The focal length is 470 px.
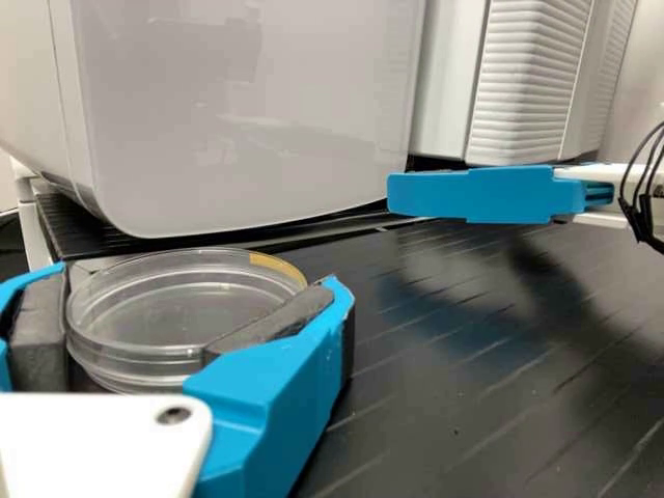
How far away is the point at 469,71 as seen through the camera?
1.357 feet

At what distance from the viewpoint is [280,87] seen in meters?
0.33

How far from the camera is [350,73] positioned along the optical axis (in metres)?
0.36

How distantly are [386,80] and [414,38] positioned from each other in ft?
0.14

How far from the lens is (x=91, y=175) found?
263 mm

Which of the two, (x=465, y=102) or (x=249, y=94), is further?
(x=465, y=102)

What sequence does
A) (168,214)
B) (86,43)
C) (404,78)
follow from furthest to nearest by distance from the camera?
(404,78) > (168,214) > (86,43)

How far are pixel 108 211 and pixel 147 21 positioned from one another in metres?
0.11

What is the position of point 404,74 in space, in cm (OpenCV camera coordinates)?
(6.4, -14.8, 39.9)

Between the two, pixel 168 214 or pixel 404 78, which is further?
pixel 404 78

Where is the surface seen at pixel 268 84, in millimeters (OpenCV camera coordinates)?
(-41, -111, 320)

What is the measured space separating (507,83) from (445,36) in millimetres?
68

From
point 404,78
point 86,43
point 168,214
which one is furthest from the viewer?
point 404,78

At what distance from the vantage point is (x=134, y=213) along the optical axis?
0.935 ft

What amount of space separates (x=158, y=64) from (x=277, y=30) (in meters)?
0.09

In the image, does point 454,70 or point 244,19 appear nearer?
point 244,19

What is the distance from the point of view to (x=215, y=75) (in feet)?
0.96

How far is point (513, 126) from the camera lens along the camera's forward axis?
417 mm

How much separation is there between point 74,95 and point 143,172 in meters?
0.06

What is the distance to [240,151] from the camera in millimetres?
321

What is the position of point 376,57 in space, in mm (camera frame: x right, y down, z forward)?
(38, -152, 375)

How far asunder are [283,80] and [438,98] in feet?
0.56

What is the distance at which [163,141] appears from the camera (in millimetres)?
285
